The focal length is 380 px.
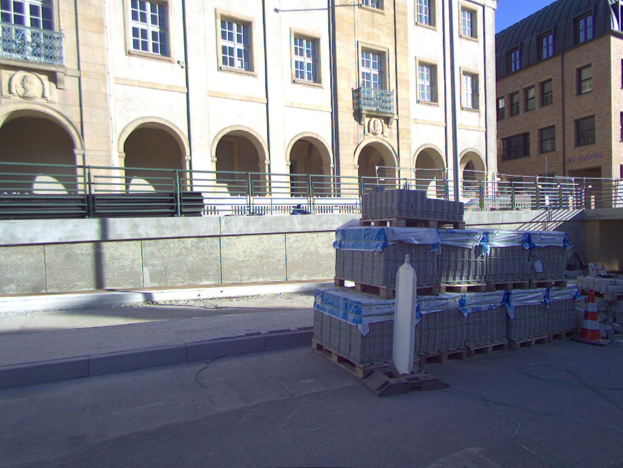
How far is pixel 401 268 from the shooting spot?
154 inches

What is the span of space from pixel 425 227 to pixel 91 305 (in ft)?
24.2

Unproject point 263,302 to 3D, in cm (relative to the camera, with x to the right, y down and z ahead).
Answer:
(-114, 157, 921)

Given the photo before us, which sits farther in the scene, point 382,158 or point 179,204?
point 382,158

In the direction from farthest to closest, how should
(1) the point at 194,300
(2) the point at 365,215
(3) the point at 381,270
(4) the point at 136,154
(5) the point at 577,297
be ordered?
(4) the point at 136,154, (1) the point at 194,300, (5) the point at 577,297, (2) the point at 365,215, (3) the point at 381,270

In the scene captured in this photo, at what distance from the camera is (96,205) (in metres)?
9.29

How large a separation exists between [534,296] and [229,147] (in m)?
16.0

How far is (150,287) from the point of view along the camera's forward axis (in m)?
9.28

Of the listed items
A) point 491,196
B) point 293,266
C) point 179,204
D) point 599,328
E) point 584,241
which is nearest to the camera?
point 599,328

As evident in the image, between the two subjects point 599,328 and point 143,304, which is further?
point 143,304

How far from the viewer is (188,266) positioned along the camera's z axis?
33.8ft

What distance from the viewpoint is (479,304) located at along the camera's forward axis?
502cm

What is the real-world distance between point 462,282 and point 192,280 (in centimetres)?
746

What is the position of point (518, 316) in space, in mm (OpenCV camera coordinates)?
(2896, 1100, 5307)

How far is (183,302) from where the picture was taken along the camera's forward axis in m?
8.92

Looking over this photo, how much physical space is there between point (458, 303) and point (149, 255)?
25.5 ft

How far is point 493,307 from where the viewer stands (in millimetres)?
5124

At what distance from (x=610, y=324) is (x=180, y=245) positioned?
9.24m

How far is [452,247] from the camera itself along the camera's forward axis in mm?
4921

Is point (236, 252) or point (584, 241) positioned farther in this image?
point (584, 241)

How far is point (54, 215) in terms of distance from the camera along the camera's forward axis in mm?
8765

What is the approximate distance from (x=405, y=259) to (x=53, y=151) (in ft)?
52.3

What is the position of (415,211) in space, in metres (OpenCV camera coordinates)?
(1.28, -0.26, 4.71)
